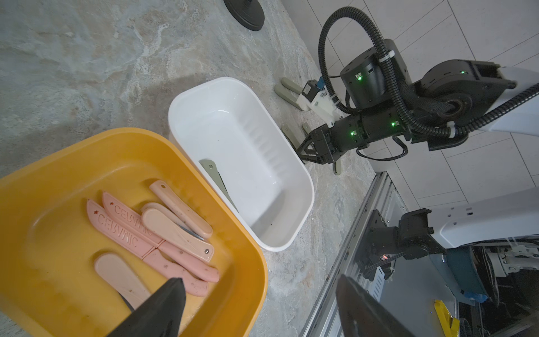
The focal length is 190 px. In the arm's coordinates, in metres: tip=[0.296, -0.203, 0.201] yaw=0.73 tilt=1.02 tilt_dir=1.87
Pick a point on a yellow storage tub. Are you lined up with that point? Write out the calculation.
Yellow storage tub: pixel (57, 297)
Spot straight below the gripper: (182, 270)
Error right in the image ≈ -0.104 m
Error up in the image ≈ -0.019 m
Image right, in the arm's axes = (cos(yaw), sin(yaw)) = (cos(0.73), sin(0.73)) = (0.745, 0.667)
Image up, in the arm's axes = (-sin(yaw), cos(yaw)) = (-0.667, 0.745)
Move = error right × image right + error up × image up = -0.104 × (0.745, 0.667) + (-0.019) × (-0.667, 0.745) = (-0.065, -0.084) m
New position = tip + move = (0.296, -0.203) + (-0.065, -0.084) = (0.231, -0.287) m
Distance to move = √((-0.065)² + (-0.084)²) = 0.106 m
Lined up (within 0.02 m)? 0.106 ≥ 0.02, so no
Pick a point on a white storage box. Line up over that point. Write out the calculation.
White storage box: pixel (223, 127)
Spot straight below the gripper: (182, 270)
Error right in the image ≈ 0.035 m
Error up in the image ≈ 0.212 m
Image right, in the arm's axes = (cos(yaw), sin(yaw)) = (cos(0.73), sin(0.73)) = (0.745, 0.667)
Image up, in the arm's axes = (-sin(yaw), cos(yaw)) = (-0.667, 0.745)
Move = error right × image right + error up × image up = 0.035 × (0.745, 0.667) + 0.212 × (-0.667, 0.745) = (-0.115, 0.181) m
New position = tip + move = (0.296, -0.203) + (-0.115, 0.181) = (0.181, -0.022) m
Distance to move = √((-0.115)² + 0.181²) = 0.214 m
Lined up to begin with (within 0.02 m)? 0.214 ≥ 0.02, so no
